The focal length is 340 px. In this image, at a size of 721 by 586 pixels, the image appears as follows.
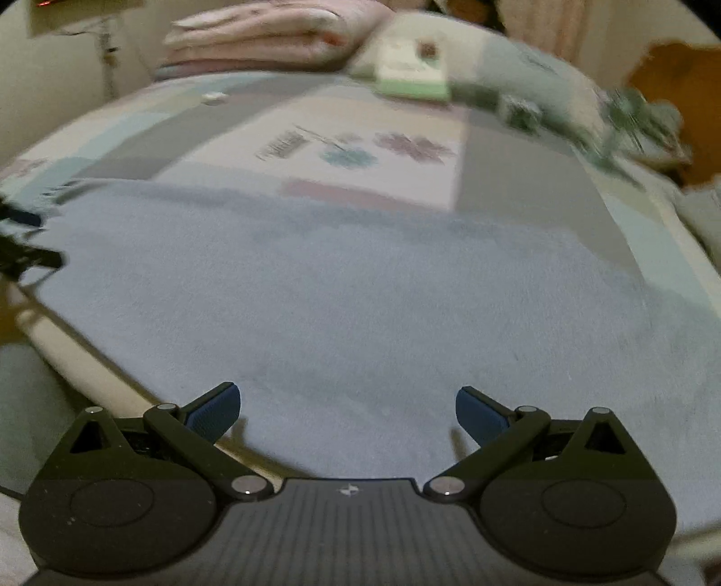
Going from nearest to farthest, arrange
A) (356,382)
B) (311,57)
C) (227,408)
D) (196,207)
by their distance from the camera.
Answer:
(227,408)
(356,382)
(196,207)
(311,57)

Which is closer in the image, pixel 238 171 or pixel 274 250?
pixel 274 250

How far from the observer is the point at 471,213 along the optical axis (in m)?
0.314

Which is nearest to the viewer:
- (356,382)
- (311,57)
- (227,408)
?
(227,408)

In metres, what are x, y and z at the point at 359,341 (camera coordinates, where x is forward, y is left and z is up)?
(0.200, -0.005, -0.019)

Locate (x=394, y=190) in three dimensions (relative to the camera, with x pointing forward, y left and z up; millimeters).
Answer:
(335, -46, 125)

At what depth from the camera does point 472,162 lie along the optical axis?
0.410m

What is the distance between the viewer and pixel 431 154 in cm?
41.7

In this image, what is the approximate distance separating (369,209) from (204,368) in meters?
0.187

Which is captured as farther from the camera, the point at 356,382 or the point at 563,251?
the point at 563,251

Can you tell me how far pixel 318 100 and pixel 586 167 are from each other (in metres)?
0.547

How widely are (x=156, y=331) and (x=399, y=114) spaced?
0.562 metres

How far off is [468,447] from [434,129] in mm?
515

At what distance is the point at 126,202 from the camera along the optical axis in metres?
0.299

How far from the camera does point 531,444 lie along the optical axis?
0.235 ft

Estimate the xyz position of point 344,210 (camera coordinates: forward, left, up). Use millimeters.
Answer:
(279, 5, 85)

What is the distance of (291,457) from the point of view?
5.98 inches

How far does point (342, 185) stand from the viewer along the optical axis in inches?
13.30

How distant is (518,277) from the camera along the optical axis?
9.54 inches

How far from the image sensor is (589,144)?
0.544 m

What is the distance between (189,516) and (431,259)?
237mm

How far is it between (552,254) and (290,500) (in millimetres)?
295

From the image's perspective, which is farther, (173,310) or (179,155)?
(179,155)
